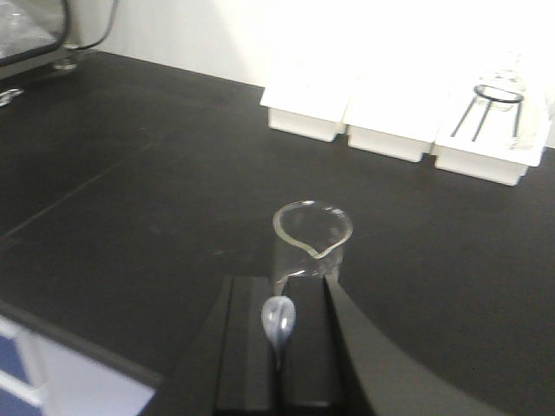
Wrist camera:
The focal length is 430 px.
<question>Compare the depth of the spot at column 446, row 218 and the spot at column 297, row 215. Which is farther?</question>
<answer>spot at column 446, row 218</answer>
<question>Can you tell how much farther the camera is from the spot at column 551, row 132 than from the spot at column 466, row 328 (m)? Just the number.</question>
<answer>0.399</answer>
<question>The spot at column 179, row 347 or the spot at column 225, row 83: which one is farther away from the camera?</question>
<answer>spot at column 225, row 83</answer>
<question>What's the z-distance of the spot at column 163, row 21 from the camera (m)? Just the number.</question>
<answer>1.070</answer>
